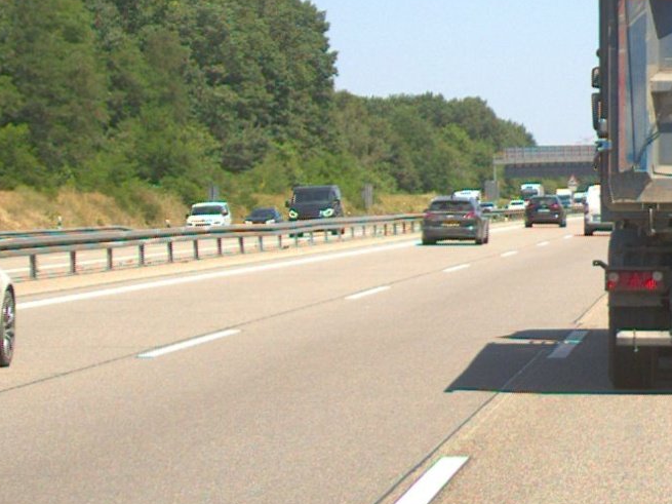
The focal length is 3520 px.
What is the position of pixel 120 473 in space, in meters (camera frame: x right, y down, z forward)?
(-1.17, 1.19, 19.19)

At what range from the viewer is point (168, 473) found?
62.7ft

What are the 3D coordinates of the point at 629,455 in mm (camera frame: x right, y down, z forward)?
(1680, 1158, 20105)

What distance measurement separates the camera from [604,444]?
21.1 meters

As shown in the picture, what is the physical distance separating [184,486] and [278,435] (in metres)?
3.62

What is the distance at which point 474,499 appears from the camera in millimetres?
17442

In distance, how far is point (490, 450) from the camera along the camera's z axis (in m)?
20.7

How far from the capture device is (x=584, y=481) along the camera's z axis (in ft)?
60.4

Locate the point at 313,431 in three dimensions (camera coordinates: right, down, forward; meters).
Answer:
(-0.14, 1.12, 22.13)

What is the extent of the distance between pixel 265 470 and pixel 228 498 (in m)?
1.74

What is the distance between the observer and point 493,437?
71.4 ft

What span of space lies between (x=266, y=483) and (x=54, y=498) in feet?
4.33

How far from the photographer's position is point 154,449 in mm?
21012

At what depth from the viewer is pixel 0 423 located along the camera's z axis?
23255 millimetres

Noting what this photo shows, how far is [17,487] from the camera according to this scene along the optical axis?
18.3m
